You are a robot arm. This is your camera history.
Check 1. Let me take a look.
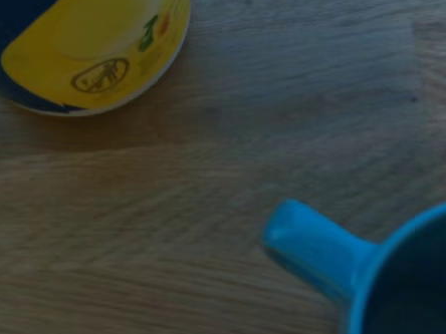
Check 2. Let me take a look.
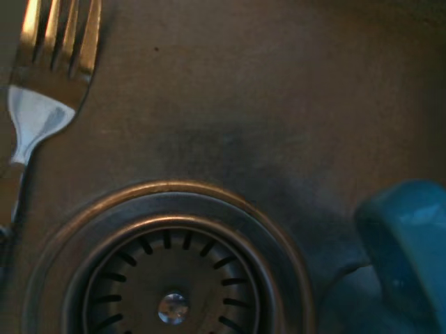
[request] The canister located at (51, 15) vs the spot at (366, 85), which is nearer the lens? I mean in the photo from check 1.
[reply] the canister located at (51, 15)
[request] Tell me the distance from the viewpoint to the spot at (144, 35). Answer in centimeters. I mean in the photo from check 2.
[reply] 14.7cm
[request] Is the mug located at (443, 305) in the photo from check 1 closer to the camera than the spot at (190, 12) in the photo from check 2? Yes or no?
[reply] no
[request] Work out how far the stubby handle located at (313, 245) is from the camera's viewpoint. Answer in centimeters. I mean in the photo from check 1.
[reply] 16.7cm
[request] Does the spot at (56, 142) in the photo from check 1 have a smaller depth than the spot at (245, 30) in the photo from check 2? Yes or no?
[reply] no
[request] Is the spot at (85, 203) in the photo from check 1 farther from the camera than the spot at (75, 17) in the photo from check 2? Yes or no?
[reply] yes
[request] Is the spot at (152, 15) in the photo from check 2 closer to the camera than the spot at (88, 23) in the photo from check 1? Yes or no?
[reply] yes
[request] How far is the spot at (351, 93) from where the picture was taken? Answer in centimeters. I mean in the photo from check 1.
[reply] 27.6cm
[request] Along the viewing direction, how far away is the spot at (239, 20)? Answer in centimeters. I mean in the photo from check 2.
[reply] 15.1cm
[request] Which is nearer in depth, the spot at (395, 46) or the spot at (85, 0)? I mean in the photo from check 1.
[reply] the spot at (85, 0)
